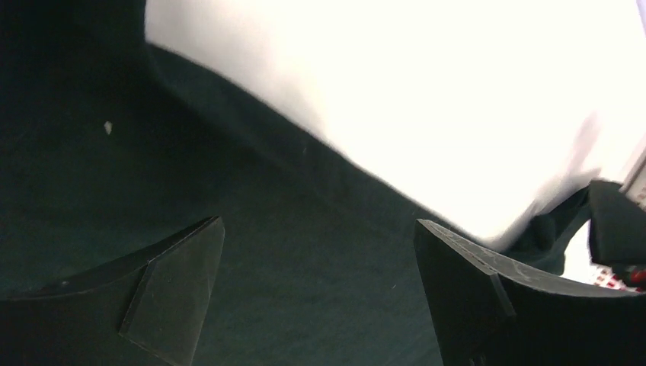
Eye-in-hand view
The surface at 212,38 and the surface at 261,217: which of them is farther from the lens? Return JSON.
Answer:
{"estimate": "surface at 261,217"}
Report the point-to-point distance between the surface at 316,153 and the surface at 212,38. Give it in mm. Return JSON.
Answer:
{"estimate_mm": 77}
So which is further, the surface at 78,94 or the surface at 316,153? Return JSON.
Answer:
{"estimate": "surface at 316,153"}
